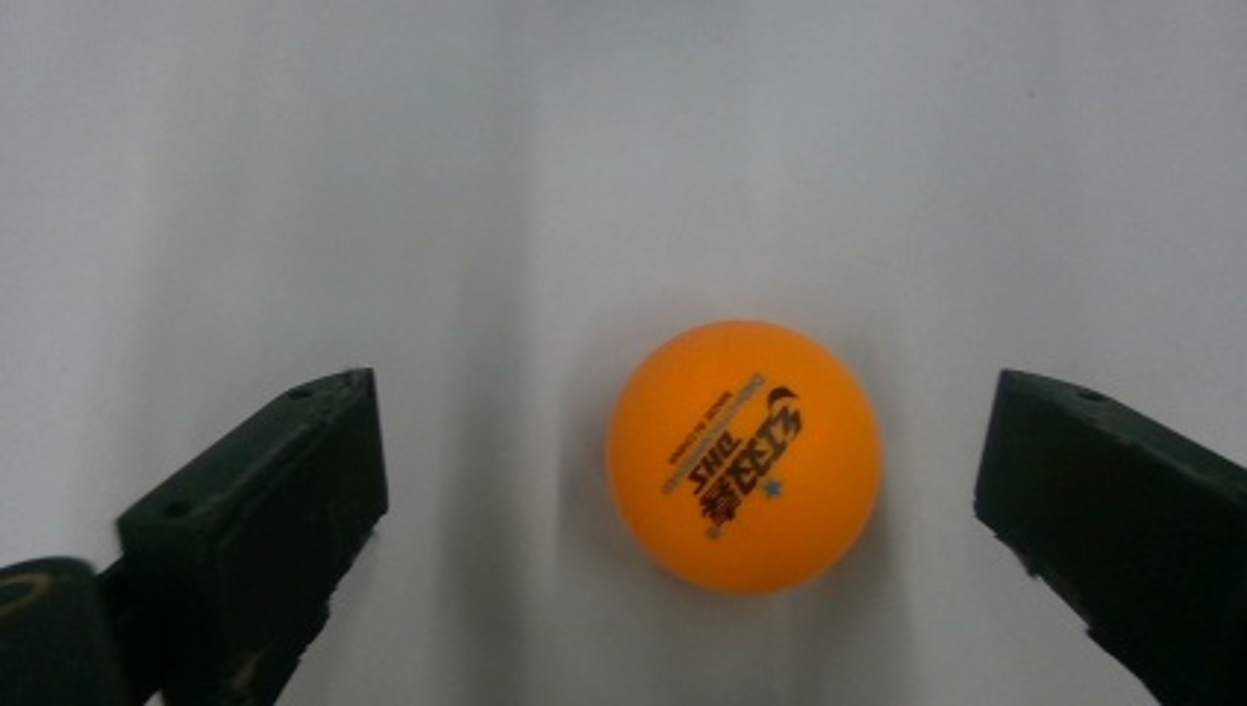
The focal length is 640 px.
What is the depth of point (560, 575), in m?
0.117
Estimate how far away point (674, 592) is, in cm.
11.6
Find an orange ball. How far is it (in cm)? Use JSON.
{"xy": [742, 439], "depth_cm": 8.0}
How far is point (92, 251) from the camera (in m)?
0.131
